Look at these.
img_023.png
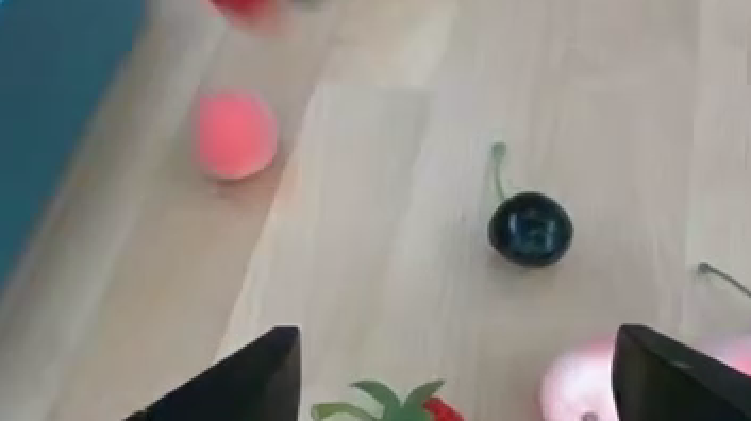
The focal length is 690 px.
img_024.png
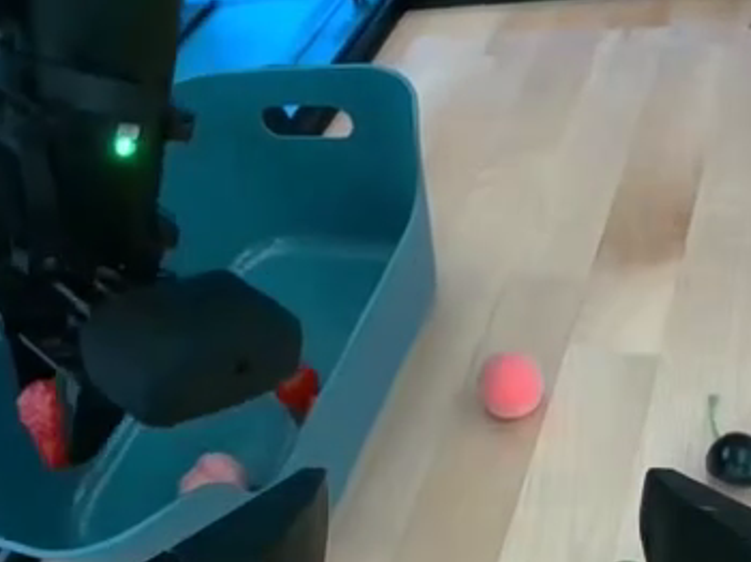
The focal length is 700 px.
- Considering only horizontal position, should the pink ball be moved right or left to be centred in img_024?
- left
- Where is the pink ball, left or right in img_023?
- left
